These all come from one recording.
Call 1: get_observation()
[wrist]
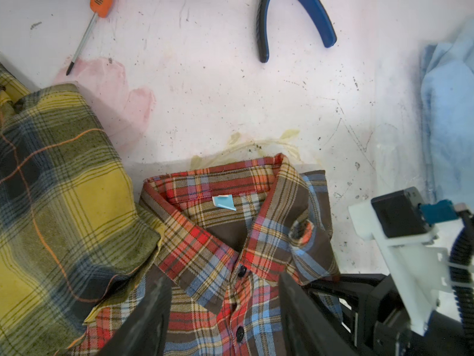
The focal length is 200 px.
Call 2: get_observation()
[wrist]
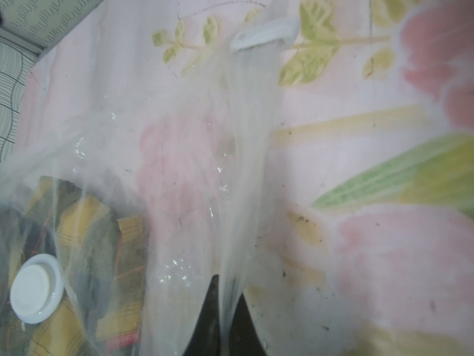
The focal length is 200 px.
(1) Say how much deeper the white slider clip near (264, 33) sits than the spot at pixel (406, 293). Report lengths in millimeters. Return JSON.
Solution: {"result_mm": 48}
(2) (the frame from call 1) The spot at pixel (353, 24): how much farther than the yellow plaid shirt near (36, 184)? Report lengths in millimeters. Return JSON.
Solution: {"result_mm": 133}
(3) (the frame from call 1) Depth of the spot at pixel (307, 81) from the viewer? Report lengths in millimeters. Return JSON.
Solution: {"result_mm": 274}
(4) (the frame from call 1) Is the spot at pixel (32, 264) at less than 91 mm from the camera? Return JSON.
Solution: {"result": false}
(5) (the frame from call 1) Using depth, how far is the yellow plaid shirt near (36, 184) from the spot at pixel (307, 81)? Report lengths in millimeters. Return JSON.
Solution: {"result_mm": 318}
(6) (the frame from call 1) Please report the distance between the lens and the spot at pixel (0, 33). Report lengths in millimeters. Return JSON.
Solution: {"result_mm": 197}
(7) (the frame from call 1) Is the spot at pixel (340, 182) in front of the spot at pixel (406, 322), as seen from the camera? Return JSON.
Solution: {"result": false}
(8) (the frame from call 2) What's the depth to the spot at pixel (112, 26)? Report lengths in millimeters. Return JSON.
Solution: {"result_mm": 250}
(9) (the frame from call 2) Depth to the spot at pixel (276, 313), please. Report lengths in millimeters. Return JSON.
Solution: {"result_mm": 112}
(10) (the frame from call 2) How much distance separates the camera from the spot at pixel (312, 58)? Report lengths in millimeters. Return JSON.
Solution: {"result_mm": 120}
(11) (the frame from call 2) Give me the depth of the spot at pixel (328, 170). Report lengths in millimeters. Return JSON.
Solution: {"result_mm": 109}
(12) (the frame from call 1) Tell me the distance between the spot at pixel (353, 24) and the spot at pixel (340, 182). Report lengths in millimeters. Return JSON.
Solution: {"result_mm": 217}
